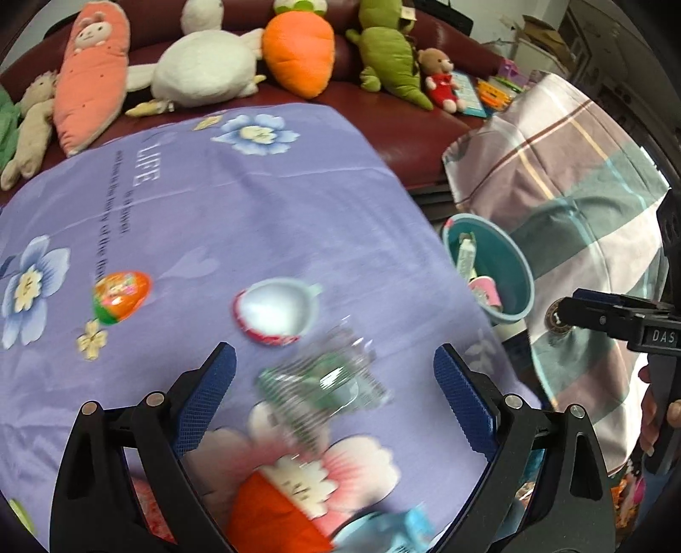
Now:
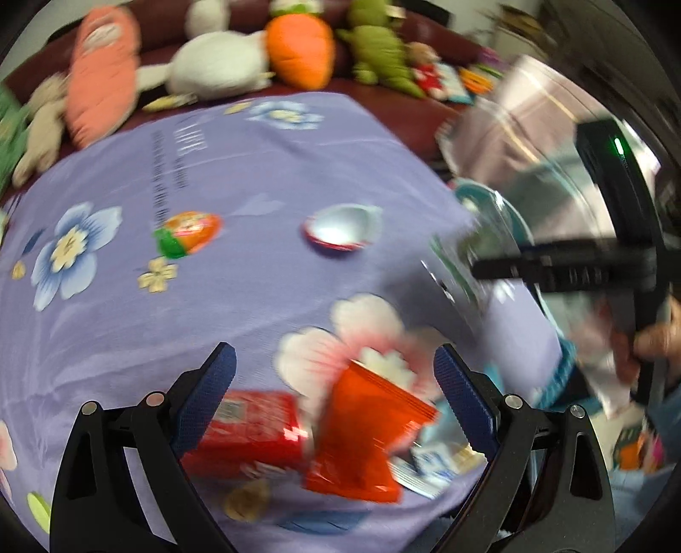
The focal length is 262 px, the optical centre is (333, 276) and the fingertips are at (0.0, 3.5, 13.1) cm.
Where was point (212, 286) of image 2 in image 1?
[135, 364]
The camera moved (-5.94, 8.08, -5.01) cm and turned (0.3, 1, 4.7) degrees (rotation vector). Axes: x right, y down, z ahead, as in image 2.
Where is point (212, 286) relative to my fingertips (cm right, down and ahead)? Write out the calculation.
In image 1: (135, 364)
Lens distortion: too large to triangulate
Estimated depth ≈ 21.6 cm
Right of the camera ≈ -10.8 cm
Down from the camera ≈ 0.9 cm
From the fingertips = (right, down, depth) - fingertips = (-10.8, 0.9, 21.6) - (0.0, 3.5, 13.1) = (-10.8, -2.6, 8.5) cm
Is that point where the fingertips would close? no
